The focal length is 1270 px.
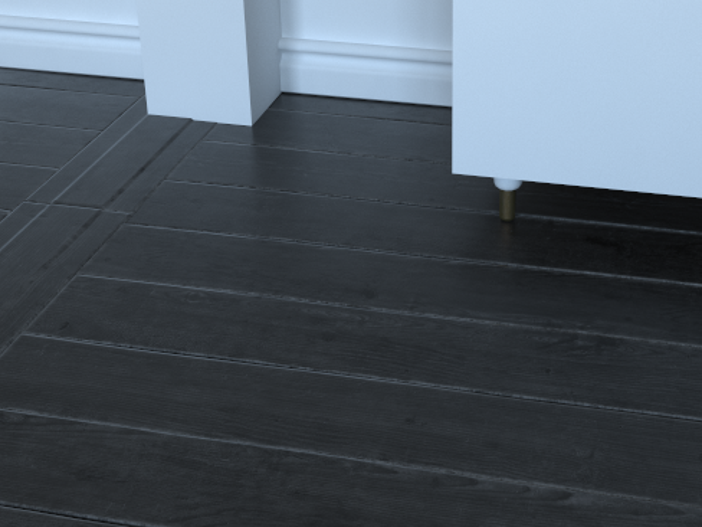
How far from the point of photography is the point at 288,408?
5.73 ft

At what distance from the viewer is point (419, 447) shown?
166 centimetres

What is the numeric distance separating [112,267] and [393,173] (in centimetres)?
55

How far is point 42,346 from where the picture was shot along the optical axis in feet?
6.24

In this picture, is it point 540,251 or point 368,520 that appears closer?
point 368,520

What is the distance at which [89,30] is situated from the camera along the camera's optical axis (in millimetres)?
2756

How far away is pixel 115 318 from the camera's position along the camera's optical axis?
6.42 feet

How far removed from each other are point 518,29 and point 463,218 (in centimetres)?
40

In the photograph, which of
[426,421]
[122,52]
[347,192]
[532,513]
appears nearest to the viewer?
[532,513]

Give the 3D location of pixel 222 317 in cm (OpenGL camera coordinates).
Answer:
(-19, -8, -195)

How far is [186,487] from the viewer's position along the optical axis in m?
1.62

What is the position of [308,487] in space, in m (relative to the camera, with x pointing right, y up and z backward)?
(-0.05, -0.27, -1.61)

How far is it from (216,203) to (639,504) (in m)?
1.01

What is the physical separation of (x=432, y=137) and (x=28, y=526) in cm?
119

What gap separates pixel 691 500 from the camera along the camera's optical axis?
1551 mm

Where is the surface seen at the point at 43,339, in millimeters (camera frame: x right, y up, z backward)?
(-445, -106, -1919)

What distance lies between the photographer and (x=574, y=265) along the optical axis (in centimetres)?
204

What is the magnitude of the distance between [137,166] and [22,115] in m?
0.38

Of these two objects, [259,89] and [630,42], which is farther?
[259,89]

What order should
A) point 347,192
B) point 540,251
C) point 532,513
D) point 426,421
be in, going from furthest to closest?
1. point 347,192
2. point 540,251
3. point 426,421
4. point 532,513

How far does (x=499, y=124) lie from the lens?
2003mm

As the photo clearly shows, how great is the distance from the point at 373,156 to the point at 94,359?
76cm

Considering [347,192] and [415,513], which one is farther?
[347,192]
